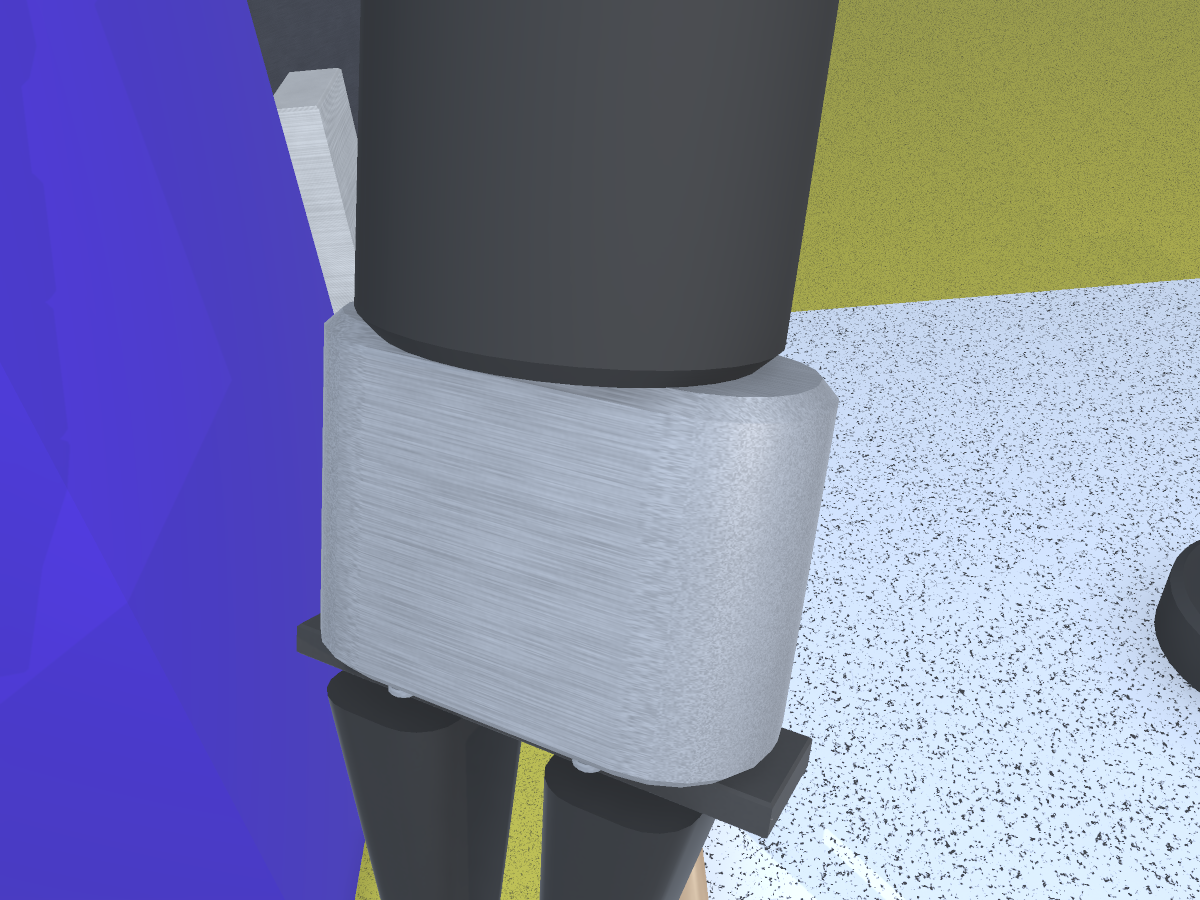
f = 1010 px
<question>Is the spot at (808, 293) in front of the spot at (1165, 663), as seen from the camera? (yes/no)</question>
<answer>No.</answer>
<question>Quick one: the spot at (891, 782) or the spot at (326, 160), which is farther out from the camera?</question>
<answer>The spot at (326, 160).</answer>
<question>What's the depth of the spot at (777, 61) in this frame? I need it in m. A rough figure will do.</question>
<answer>About 0.12 m.</answer>
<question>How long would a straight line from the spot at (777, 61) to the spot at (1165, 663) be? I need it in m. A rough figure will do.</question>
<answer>About 0.42 m.</answer>
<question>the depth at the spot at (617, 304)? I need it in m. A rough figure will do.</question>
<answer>About 0.12 m.</answer>
